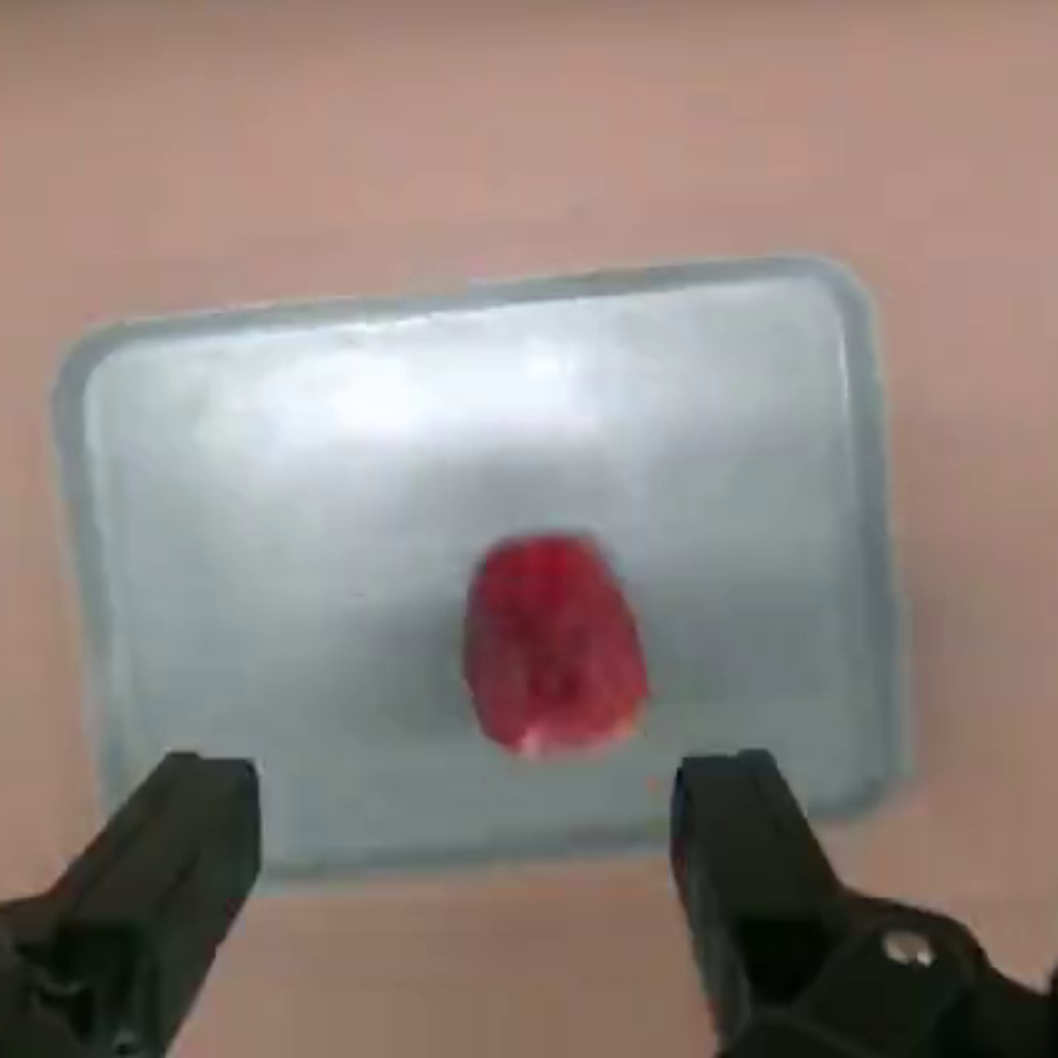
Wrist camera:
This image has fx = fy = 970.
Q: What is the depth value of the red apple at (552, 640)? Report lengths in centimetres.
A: 36.1 centimetres.
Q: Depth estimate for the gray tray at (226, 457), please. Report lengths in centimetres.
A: 41.6 centimetres.
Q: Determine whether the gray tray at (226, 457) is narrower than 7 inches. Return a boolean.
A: False
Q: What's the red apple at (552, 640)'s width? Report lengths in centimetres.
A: 6.8 centimetres.
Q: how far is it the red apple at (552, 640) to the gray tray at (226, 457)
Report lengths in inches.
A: 6.5 inches.
